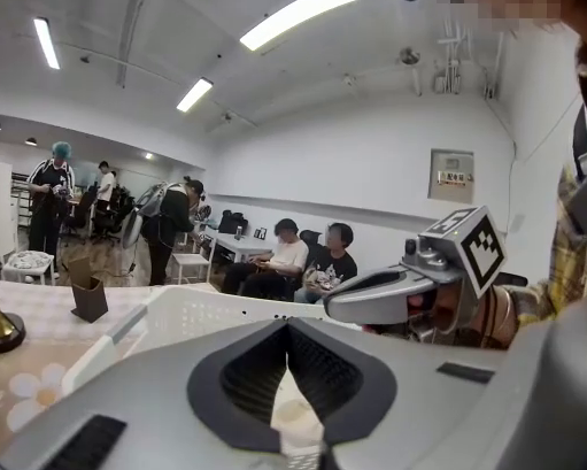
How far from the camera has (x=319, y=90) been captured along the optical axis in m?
2.012

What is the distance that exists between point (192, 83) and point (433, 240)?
3815 millimetres

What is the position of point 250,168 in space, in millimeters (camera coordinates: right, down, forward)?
(-775, -1237, 3007)

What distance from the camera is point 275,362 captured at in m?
0.091

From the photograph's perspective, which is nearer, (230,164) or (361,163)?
(361,163)

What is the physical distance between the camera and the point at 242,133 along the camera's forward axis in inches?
127.94

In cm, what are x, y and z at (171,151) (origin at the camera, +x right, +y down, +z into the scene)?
(-279.0, -194.9, 321.1)

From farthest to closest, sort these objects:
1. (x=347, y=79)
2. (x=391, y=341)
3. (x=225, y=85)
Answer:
(x=225, y=85), (x=347, y=79), (x=391, y=341)

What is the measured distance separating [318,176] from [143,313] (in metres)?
2.275

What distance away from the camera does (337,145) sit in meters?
2.050

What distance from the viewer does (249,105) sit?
2.635 meters

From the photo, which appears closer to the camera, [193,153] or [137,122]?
[137,122]

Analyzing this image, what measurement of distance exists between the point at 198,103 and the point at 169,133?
1032 mm

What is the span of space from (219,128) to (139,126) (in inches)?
71.75

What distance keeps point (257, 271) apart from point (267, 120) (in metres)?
2.760

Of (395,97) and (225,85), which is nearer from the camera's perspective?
(395,97)

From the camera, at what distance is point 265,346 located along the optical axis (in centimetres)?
8.2

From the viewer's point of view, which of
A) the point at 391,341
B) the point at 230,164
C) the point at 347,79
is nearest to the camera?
the point at 391,341

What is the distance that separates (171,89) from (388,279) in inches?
165.65

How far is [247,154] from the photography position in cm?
309.6

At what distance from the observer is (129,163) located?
2959 millimetres

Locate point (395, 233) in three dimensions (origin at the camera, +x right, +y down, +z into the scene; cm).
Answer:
(108.5, -0.9, 170.9)

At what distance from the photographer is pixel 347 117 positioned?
1.958 meters
